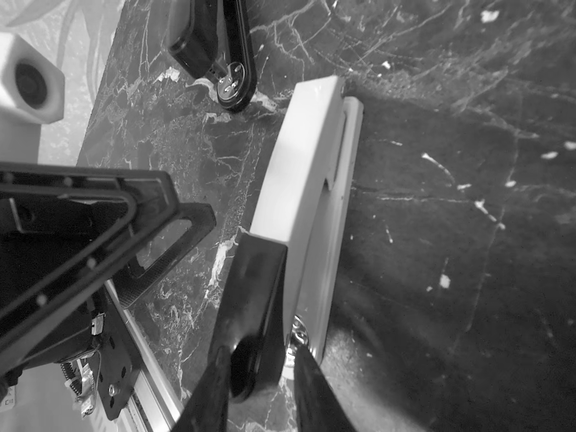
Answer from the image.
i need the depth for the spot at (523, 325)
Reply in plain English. Relative to the camera, the spot at (523, 325) sits at a depth of 0.104 m.
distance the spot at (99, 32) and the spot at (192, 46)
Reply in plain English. The actual distance between the spot at (99, 32) and the spot at (192, 46) is close to 0.422 m.
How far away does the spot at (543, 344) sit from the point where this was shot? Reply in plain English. From where the picture was taken, the spot at (543, 344) is about 0.101 m away.
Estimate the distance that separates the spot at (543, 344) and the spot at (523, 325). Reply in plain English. The direct distance between the spot at (543, 344) and the spot at (523, 325) works out to 0.007 m.
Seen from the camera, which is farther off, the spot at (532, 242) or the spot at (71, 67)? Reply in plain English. When the spot at (532, 242) and the spot at (71, 67) are compared by camera distance, the farther is the spot at (71, 67).
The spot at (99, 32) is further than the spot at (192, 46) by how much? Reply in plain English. The spot at (99, 32) sits deeper in the scene than the spot at (192, 46), by 0.248 m.
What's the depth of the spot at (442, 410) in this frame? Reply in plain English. In camera coordinates, the spot at (442, 410) has a depth of 0.112 m.
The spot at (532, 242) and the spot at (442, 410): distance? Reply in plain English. The Euclidean distance from the spot at (532, 242) to the spot at (442, 410) measures 0.074 m.
